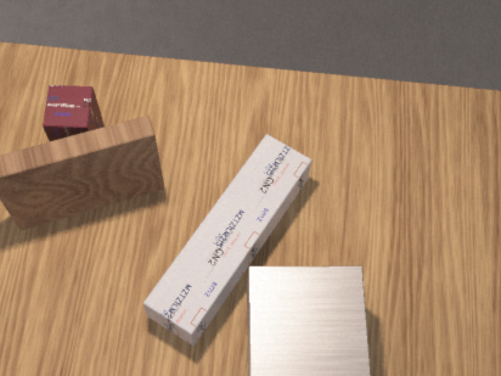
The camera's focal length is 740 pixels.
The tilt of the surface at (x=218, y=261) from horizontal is 0°.
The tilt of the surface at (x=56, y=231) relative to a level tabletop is 0°.
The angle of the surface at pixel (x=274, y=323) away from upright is 90°.
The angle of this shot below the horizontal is 64°.
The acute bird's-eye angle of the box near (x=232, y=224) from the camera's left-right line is 57°.
